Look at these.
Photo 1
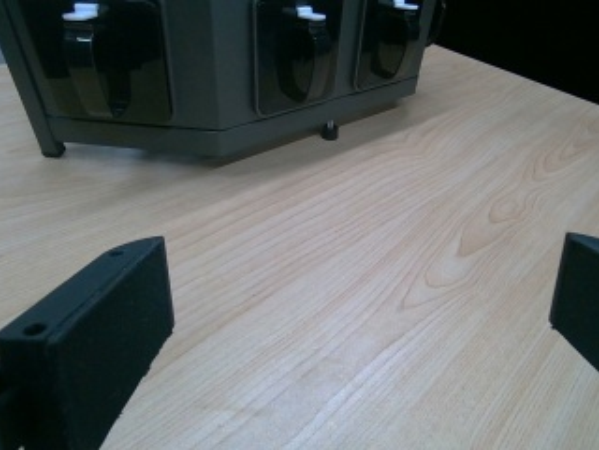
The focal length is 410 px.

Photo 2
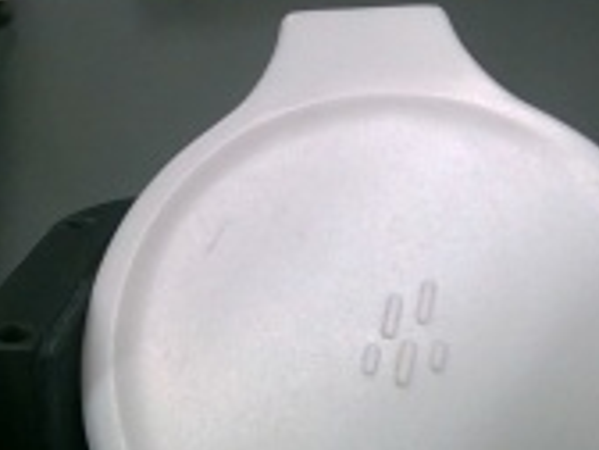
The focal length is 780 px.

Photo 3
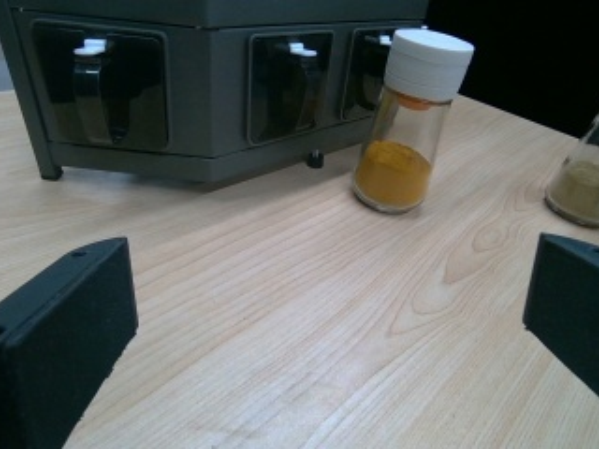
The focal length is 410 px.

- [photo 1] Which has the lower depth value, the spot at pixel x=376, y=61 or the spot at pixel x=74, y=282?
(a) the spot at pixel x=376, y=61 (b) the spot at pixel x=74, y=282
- (b)
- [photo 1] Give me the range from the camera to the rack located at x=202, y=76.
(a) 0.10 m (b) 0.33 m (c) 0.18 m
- (b)
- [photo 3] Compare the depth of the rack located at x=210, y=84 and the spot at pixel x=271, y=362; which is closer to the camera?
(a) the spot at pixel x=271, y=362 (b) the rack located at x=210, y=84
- (a)
